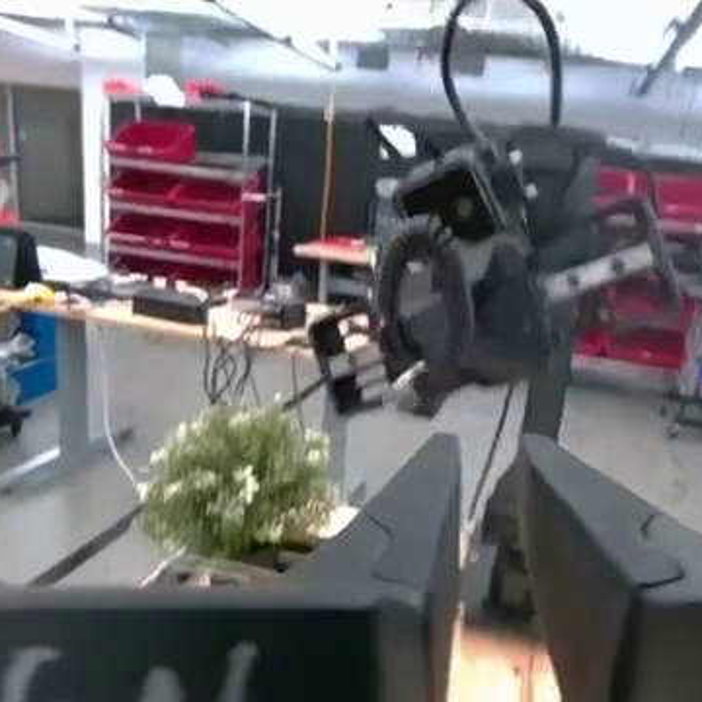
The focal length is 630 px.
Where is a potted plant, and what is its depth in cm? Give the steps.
Location: (240, 498)
Opposite edges: (145, 494), (336, 494)
Size in pixels = 336 - 145 = 191 px
Physical size ~ 18.8 cm
Distance from the camera = focal length * physical size / size in pixels = 630 * 18.8 / 191 = 62.0 cm
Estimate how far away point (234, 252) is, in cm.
473.7
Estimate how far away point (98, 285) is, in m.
2.351
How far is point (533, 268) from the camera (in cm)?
28.8
